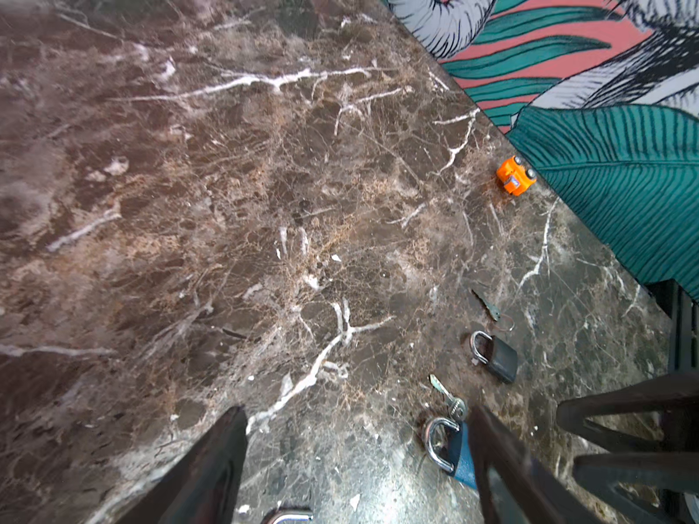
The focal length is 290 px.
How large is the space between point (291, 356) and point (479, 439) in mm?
153

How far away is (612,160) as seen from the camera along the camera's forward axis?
442 millimetres

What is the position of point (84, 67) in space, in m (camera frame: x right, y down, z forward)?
(-0.216, -0.149, 0.238)

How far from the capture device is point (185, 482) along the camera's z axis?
0.07 meters

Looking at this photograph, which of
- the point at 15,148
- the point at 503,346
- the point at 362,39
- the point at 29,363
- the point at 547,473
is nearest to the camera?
the point at 547,473

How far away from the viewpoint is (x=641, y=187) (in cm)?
43.6

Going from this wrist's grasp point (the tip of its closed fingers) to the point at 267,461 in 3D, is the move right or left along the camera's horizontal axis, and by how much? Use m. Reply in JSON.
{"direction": "left", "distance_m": 0.052}

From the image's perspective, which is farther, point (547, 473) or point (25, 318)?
point (25, 318)

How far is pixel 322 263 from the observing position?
0.832ft

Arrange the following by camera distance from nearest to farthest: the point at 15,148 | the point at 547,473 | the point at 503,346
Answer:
the point at 547,473 → the point at 15,148 → the point at 503,346

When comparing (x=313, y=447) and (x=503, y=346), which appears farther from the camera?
(x=503, y=346)

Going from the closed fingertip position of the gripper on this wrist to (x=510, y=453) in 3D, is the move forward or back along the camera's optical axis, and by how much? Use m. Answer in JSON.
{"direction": "back", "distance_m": 0.024}

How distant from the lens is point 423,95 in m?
0.41

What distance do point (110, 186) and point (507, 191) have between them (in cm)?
42.9

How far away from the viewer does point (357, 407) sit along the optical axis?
221 mm

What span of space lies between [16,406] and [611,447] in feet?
1.11

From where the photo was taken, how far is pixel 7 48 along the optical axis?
0.22 metres

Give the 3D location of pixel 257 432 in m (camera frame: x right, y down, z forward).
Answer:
(-0.059, 0.102, 0.193)

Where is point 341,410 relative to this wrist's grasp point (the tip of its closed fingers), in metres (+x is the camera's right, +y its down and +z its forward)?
(-0.006, 0.052, 0.121)

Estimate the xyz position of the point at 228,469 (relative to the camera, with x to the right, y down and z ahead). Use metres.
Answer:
(-0.034, 0.055, 0.085)

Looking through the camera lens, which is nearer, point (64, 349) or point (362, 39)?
point (64, 349)

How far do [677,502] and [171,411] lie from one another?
0.47 metres

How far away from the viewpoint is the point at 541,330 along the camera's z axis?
32.1 cm

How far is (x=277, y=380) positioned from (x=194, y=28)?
1.082 ft

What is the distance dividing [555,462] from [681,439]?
12.6cm

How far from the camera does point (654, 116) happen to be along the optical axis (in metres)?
0.39

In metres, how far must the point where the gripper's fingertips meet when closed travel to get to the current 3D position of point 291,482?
0.13
